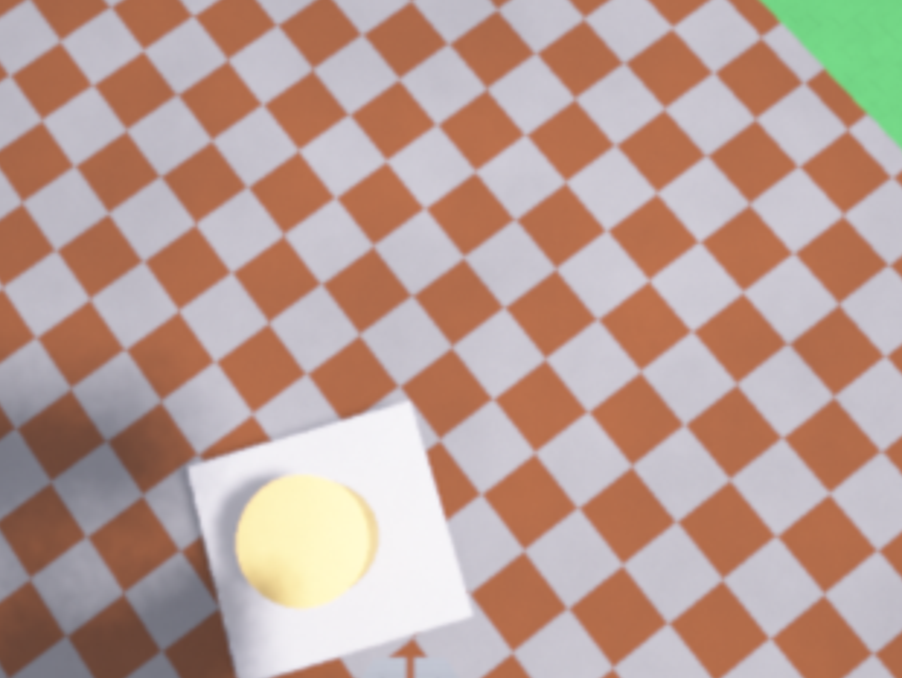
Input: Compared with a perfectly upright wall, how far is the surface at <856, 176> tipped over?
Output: 90 degrees
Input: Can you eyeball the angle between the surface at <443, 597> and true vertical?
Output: 90 degrees
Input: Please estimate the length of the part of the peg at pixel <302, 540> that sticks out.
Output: 4.0 centimetres
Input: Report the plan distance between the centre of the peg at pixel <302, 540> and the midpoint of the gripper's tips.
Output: 3.4 centimetres
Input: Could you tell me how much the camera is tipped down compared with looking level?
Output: 78 degrees
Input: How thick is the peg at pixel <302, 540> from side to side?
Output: 3.0 centimetres
